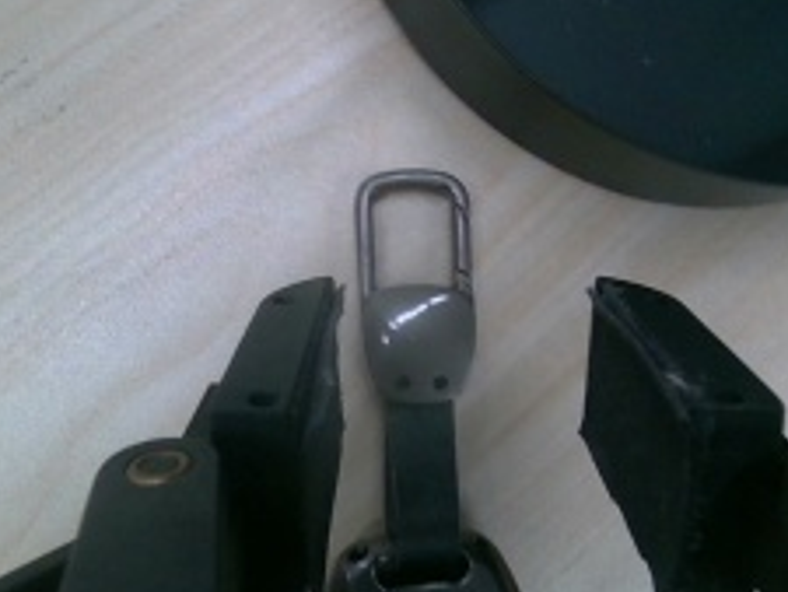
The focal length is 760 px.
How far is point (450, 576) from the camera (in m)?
0.127
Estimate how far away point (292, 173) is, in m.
0.142
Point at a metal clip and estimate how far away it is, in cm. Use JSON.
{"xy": [415, 317], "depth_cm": 13.4}
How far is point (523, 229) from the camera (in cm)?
14.7
